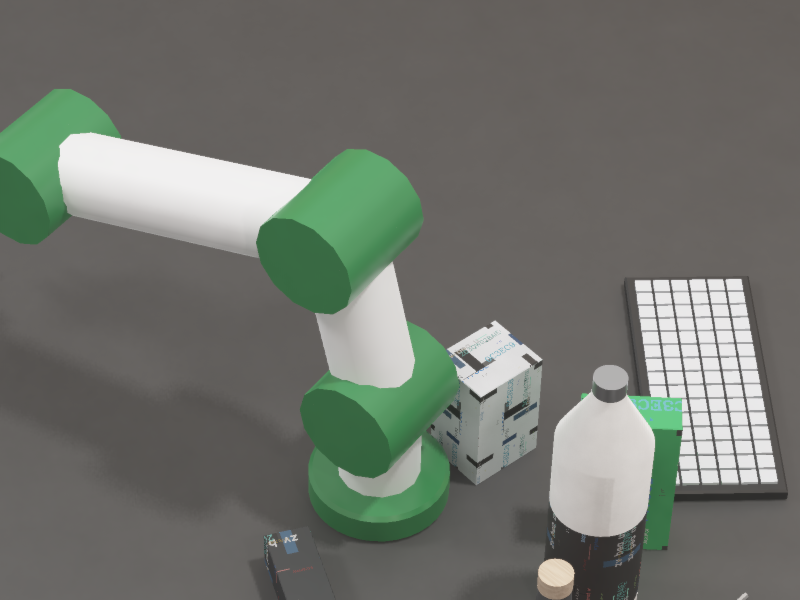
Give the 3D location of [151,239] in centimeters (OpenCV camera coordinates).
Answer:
(-26.4, -6.4, 285.0)

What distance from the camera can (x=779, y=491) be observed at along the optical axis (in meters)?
2.590

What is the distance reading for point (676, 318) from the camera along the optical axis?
275.6 centimetres

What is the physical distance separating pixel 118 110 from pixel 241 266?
0.953 feet

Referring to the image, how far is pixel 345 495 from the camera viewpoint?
254.9 cm

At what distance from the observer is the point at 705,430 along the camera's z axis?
264.1cm

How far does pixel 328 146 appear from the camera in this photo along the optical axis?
2.961 metres

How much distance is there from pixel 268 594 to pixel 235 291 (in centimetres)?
40.8

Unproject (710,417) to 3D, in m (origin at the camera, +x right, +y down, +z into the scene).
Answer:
(0.307, 0.116, 2.657)

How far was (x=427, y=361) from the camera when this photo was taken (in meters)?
2.487

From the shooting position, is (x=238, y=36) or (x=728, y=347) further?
(x=238, y=36)

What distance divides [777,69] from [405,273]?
1.793ft

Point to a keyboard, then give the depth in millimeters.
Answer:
[713, 381], 2689 millimeters

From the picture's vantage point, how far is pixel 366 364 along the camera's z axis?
2437 millimetres

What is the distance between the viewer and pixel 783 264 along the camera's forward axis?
2836mm

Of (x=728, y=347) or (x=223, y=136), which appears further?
(x=223, y=136)

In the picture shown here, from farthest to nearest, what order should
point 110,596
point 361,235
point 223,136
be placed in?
point 223,136, point 110,596, point 361,235

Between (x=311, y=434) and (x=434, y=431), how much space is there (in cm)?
16.3
